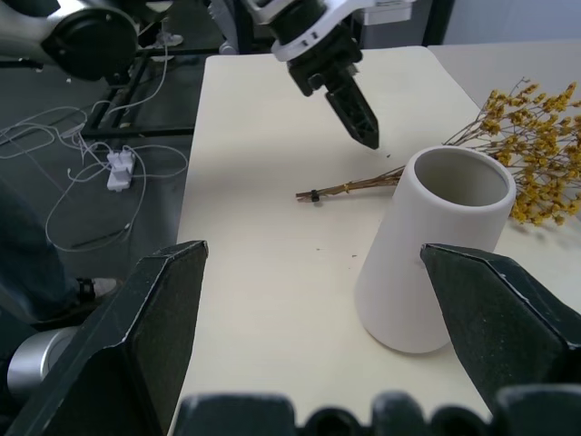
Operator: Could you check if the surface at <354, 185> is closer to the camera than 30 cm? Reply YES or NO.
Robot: NO
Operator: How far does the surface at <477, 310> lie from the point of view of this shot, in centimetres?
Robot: 7.8 cm
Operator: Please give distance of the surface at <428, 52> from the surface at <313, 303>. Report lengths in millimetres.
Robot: 559 mm
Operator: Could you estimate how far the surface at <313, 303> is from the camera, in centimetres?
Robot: 29.5 cm
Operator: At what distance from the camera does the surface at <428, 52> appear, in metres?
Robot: 0.643 m
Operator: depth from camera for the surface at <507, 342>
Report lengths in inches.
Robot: 2.7 in
